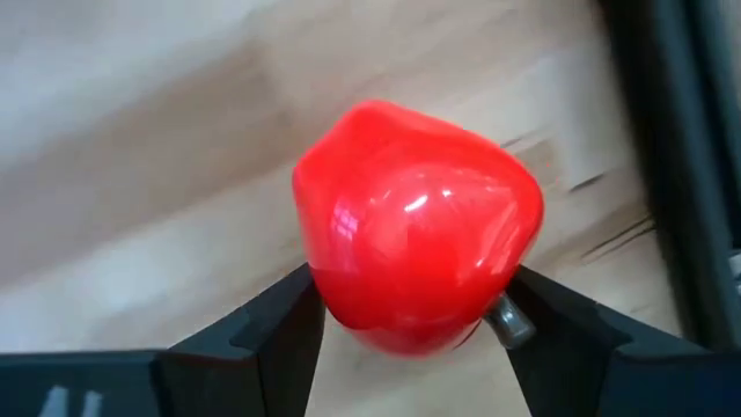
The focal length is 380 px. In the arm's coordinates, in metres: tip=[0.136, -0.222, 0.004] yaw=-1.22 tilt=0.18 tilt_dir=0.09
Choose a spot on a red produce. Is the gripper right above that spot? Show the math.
Red produce: at (418, 226)
Spot straight below the gripper: (413, 275)
Gap right in the image: about -0.004 m
Gap up in the image: about 0.021 m
Image right, in the arm's axes = (cos(yaw), sin(yaw)) = (cos(-1.22), sin(-1.22)) = (0.344, -0.939)
Image up, in the arm's axes = (-sin(yaw), cos(yaw)) = (0.939, 0.344)
Move = gap right * image right + gap up * image up = -0.004 * (0.344, -0.939) + 0.021 * (0.939, 0.344) = (0.018, 0.011) m
Goal = tip + move = (0.136, -0.222) + (0.018, 0.011) = (0.154, -0.211) m
Distance to move = sqrt(0.018^2 + 0.011^2) = 0.021 m
Lined up (within 0.02 m)? 0.021 >= 0.02, so no
